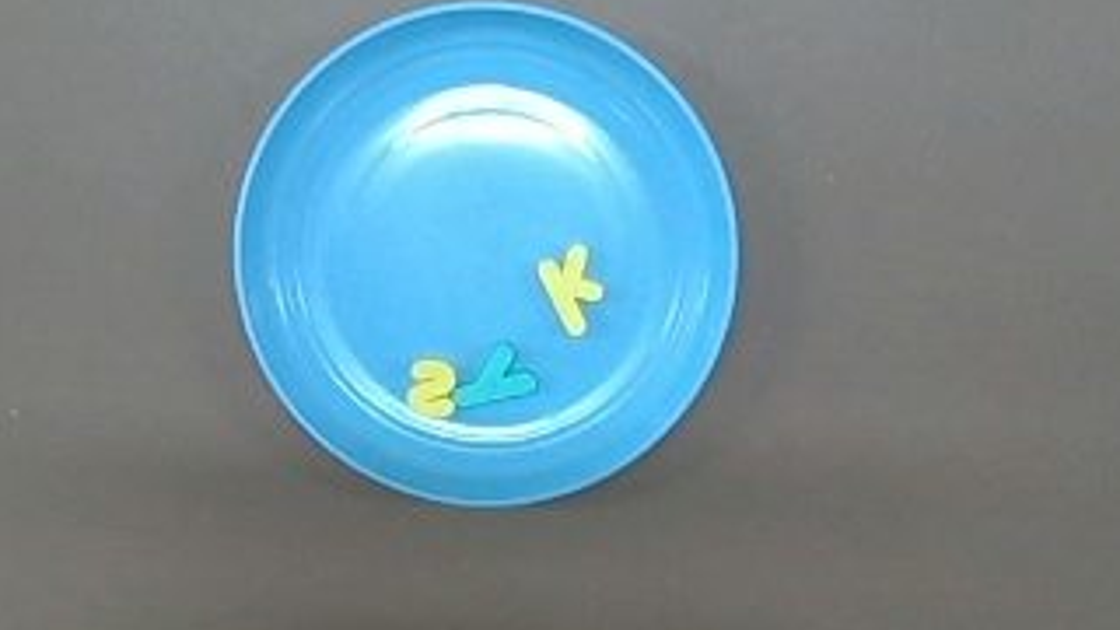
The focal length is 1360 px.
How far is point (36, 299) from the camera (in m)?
0.560
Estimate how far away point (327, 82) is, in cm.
52.4
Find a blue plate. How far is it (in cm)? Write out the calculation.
Location: (432, 211)
Endpoints: (232, 253), (740, 253)
Span in pixels = 740 - 232 = 508 px
True span ≈ 19.9 cm
Distance from the camera = focal length × true span / span in pixels = 1360 × 19.9 / 508 = 53.3 cm
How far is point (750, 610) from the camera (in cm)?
57.9
